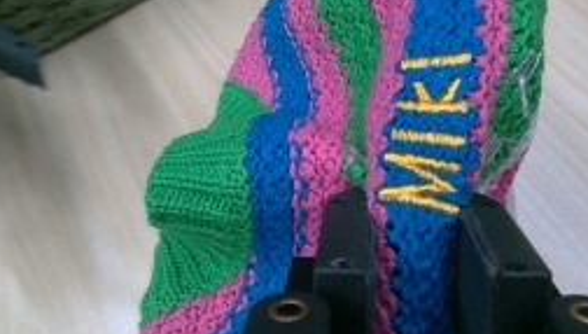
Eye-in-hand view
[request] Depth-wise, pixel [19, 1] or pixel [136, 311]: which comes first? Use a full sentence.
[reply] Looking at pixel [19, 1] and pixel [136, 311], what sits nearer the lens is pixel [136, 311].
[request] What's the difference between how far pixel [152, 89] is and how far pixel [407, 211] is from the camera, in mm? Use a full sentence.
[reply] Relative to the camera, pixel [152, 89] is deeper than pixel [407, 211] by 238mm.
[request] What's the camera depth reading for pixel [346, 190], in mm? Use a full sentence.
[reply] Pixel [346, 190] appears at a camera distance of 90mm.
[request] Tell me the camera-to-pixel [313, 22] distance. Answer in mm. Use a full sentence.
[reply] Looking through the camera, pixel [313, 22] is about 115mm away.
